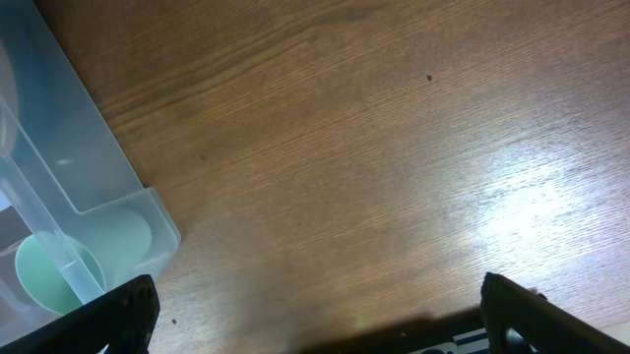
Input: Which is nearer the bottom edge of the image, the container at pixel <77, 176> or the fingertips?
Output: The fingertips.
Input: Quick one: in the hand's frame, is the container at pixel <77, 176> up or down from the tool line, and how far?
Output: 2.6 in down.
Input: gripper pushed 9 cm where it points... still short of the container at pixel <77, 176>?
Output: Yes.
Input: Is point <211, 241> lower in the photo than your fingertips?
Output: No.
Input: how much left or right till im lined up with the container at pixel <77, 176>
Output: 9.7 in left.
